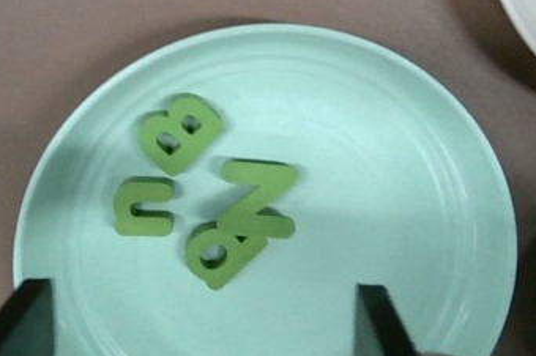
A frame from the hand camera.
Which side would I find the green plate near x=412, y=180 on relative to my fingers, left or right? right
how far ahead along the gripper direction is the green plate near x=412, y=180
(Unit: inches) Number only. 3.7
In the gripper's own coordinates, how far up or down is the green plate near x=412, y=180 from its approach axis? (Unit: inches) up by 0.6
